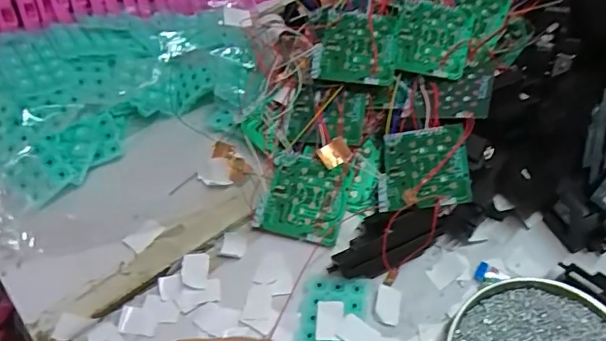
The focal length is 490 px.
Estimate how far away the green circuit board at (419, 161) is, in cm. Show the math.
Edge pixels: (378, 180), (470, 180)
True span: about 7.6 cm
Span in the image = 470 - 378 = 92 px
Depth = focal length * true span / span in the image = 490 * 7.6 / 92 = 40.5 cm
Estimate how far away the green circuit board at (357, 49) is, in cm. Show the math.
Edge pixels: (315, 61), (394, 61)
True span: about 7.2 cm
Span in the image = 394 - 315 = 79 px
Depth = focal length * true span / span in the image = 490 * 7.2 / 79 = 44.7 cm
